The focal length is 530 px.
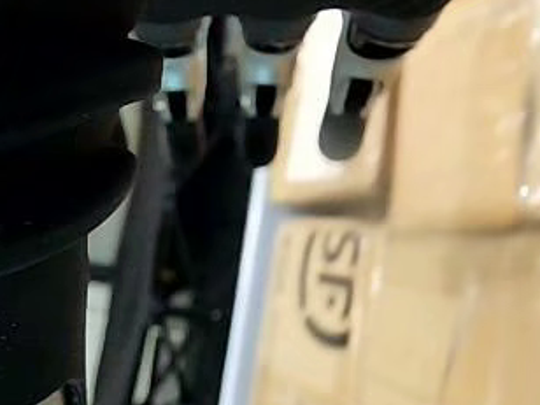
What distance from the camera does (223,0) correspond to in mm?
96

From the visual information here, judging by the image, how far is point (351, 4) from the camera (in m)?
0.099

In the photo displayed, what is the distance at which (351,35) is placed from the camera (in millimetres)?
138

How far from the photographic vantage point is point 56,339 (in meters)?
0.068

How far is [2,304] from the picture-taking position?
6.1cm

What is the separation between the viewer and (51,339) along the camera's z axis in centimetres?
6.8

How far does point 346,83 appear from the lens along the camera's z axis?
16.0 cm

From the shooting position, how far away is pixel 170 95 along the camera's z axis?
0.157 m
